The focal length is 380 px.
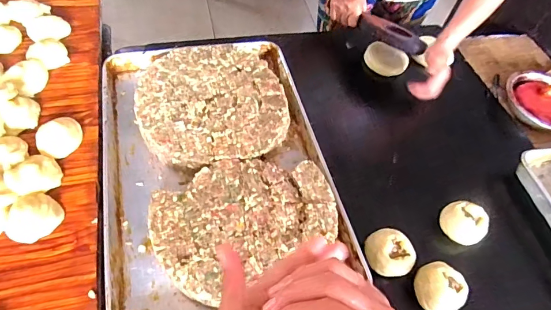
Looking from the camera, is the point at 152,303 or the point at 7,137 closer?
the point at 152,303

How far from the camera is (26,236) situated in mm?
582

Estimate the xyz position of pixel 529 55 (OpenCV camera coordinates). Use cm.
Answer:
(72.6, -28.9, 113.3)

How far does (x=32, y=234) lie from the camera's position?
58.4 centimetres

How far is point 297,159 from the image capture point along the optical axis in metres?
0.788

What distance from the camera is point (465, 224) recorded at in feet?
2.348

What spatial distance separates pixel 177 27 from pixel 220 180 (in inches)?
79.90

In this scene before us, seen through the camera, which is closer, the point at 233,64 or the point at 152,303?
the point at 152,303

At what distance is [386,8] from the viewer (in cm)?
118.6

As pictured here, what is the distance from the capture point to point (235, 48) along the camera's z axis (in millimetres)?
860

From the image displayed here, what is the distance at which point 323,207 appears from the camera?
0.662 meters

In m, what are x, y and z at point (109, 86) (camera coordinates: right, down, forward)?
(-0.360, -0.149, 0.797)

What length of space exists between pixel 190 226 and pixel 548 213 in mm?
676

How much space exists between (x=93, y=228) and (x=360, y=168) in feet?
1.717

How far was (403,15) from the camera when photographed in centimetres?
117.9

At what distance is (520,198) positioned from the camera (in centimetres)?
83.9

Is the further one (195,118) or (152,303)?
(195,118)

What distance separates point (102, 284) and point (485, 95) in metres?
0.970

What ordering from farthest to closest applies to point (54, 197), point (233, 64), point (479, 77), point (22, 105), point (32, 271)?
point (479, 77), point (233, 64), point (22, 105), point (54, 197), point (32, 271)

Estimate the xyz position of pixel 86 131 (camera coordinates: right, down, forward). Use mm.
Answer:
(-364, -44, 705)

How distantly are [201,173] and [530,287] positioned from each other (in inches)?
26.04

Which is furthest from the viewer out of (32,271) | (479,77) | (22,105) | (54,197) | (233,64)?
(479,77)

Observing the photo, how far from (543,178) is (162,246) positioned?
78.6 centimetres
